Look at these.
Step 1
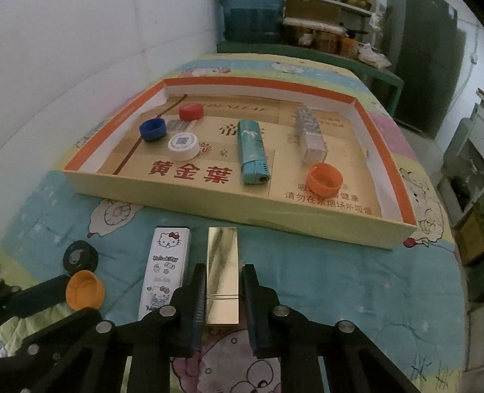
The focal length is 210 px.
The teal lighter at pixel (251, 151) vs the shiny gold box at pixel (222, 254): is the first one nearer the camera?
No
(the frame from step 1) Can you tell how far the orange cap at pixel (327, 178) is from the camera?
17.2 cm
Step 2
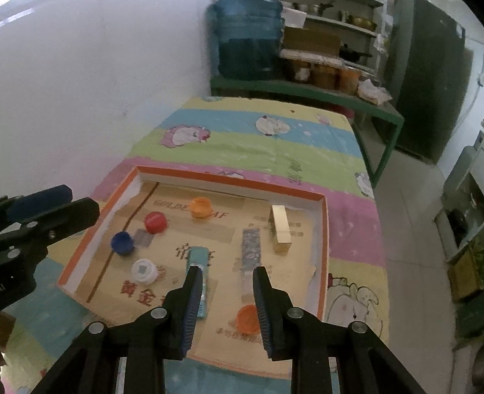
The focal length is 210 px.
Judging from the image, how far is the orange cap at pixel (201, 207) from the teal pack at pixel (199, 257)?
7.8 cm
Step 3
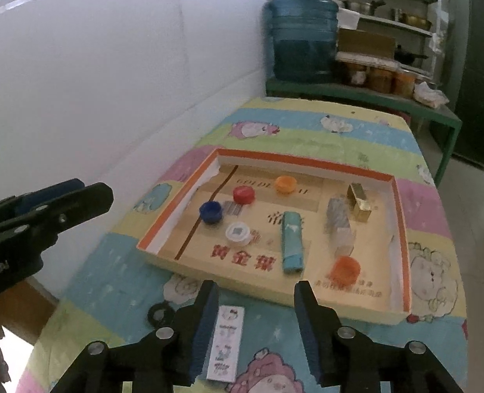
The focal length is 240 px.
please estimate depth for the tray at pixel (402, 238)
23.2 cm
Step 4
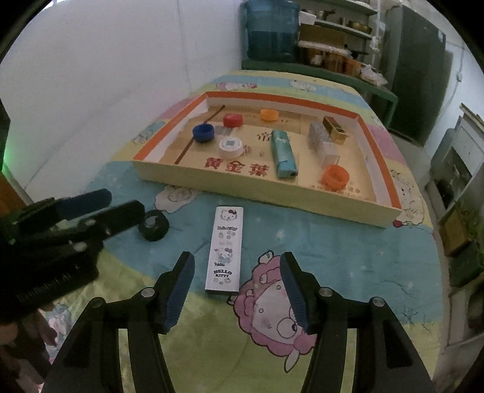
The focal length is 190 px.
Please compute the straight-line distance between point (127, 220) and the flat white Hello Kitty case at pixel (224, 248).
7.8 cm
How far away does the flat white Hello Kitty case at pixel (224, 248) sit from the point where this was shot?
14.5 cm
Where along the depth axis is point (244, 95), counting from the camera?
30.5 cm
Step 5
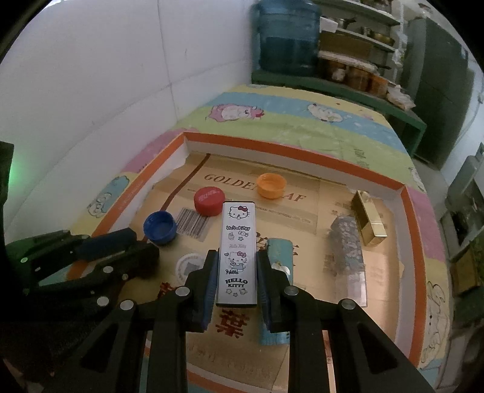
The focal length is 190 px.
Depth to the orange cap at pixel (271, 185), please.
19.2 cm
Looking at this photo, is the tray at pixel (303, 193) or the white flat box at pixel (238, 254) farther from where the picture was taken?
The tray
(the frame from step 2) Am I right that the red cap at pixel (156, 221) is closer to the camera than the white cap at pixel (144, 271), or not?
No
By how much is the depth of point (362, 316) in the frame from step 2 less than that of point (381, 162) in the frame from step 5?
5.0 cm
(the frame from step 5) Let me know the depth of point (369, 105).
52.7 cm
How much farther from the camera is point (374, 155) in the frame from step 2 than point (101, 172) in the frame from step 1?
122.6 cm
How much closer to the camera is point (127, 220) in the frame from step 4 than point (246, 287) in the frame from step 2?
9.1 cm
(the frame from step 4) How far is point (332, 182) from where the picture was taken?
18.6 cm
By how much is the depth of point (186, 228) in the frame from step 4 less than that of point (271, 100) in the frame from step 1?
12.3 cm
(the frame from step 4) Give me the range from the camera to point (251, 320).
11.8 cm
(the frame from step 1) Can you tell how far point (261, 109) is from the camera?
26.8 cm
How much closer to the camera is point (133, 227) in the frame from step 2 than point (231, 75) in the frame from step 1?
12.8 cm
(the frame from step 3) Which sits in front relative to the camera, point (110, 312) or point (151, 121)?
Point (110, 312)
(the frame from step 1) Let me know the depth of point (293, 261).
13.1 cm
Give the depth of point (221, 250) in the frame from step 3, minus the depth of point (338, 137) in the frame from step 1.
5.3 cm
